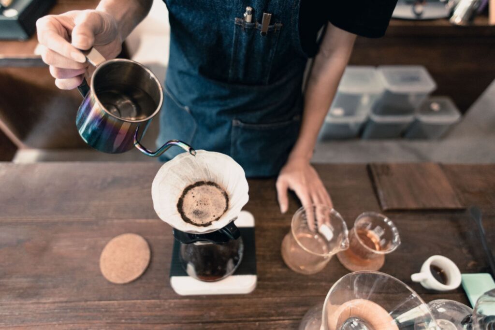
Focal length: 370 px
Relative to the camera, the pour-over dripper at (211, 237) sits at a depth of 42.9 cm.
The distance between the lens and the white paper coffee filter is 46.8 cm.
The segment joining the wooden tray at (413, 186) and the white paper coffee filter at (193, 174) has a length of 39.6 cm.
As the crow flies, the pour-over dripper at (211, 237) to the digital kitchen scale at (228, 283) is 11.3 cm.
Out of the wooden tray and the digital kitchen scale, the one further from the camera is the wooden tray.
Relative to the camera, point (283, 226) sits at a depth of 57.6 cm.
